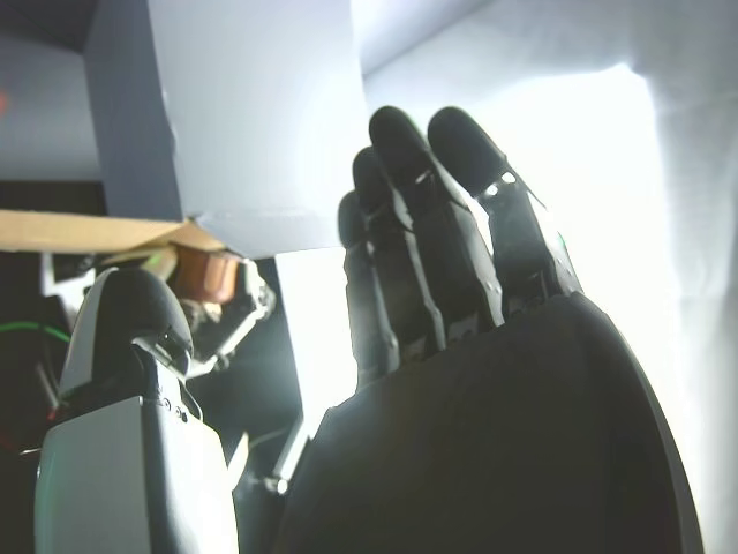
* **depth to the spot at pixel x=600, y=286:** 28 cm
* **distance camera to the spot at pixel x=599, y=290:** 29 cm
